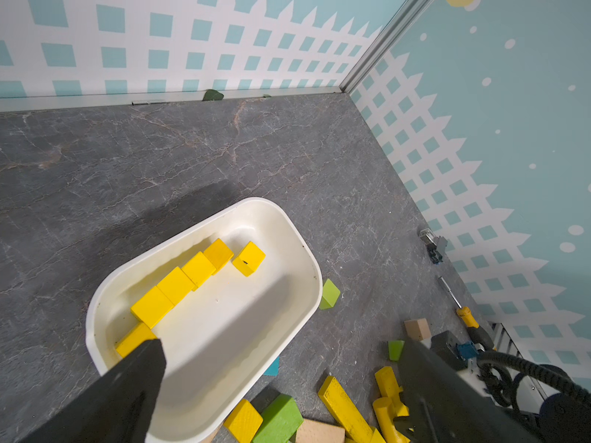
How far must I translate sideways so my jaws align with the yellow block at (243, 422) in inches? Left: 1.5 in.
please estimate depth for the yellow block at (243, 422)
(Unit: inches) 10.3 in.
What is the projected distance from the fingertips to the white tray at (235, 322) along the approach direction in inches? 6.5 in.
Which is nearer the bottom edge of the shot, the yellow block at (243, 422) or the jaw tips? The yellow block at (243, 422).
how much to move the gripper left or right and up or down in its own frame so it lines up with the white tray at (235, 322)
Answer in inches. Left: 2.2 in; down: 6.8 in.
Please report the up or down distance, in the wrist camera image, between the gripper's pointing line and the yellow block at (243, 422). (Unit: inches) Down: 8.4 in.
